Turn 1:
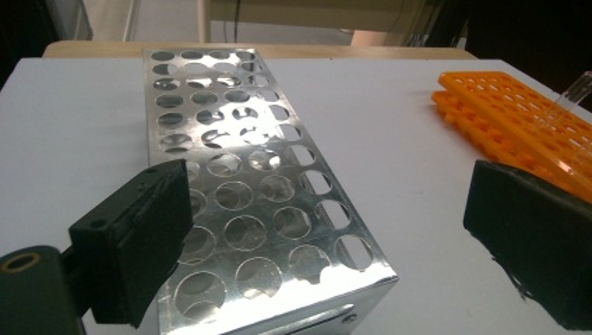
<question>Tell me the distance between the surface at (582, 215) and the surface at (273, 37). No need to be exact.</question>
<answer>Roughly 233 cm.</answer>
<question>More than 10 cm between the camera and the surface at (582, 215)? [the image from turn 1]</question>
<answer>no</answer>
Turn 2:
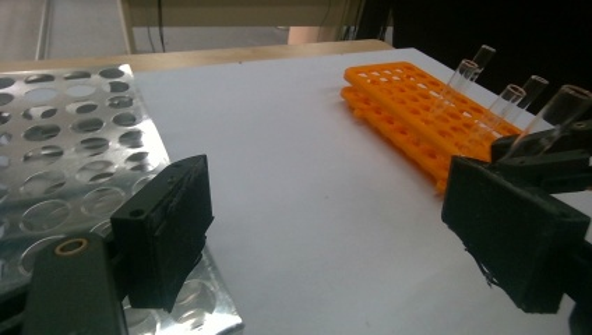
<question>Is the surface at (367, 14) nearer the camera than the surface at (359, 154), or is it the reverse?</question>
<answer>The surface at (359, 154) is nearer.</answer>
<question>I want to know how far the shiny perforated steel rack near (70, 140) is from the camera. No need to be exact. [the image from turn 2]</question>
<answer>It's about 18 cm away.</answer>
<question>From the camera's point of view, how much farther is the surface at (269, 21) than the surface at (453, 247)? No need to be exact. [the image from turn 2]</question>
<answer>Just about 129 cm.</answer>
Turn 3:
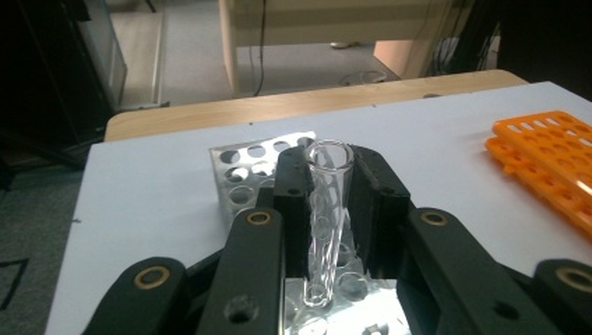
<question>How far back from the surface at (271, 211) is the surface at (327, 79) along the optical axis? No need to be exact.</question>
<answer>The surface at (327, 79) sits 184 cm further back.</answer>
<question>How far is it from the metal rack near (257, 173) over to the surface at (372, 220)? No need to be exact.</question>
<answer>I get 18 cm.</answer>
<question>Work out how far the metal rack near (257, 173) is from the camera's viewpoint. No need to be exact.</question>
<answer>Somewhere near 25 cm.</answer>
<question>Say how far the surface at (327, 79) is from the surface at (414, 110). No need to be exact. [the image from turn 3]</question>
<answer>About 151 cm apart.</answer>
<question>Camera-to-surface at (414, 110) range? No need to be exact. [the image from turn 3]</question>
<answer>The camera is 48 cm from the surface at (414, 110).</answer>
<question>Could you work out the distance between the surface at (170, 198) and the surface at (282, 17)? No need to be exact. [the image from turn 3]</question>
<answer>That's roughly 131 cm.</answer>
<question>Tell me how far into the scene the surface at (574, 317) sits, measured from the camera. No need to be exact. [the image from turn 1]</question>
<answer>7 cm or so.</answer>
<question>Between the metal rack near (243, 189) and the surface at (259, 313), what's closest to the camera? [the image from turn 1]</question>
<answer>The surface at (259, 313) is nearer.</answer>
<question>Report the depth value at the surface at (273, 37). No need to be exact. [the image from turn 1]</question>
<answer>218 cm, roughly.</answer>
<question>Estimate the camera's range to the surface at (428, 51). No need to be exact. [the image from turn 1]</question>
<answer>64 cm, roughly.</answer>
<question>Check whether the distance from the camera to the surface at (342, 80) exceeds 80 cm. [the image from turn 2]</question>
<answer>no</answer>
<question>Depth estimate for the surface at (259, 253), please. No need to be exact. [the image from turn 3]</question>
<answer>That's 6 cm.</answer>
